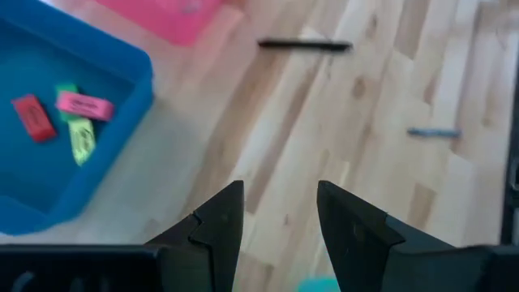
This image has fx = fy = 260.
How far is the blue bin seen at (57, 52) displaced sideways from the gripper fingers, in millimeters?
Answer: 249 mm left
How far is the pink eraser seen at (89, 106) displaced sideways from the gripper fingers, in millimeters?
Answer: 196 mm left
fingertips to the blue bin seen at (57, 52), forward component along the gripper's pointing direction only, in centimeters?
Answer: 22.5 cm
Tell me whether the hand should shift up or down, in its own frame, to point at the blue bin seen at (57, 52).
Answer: up
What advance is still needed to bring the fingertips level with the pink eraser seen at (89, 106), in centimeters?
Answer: 18.2 cm
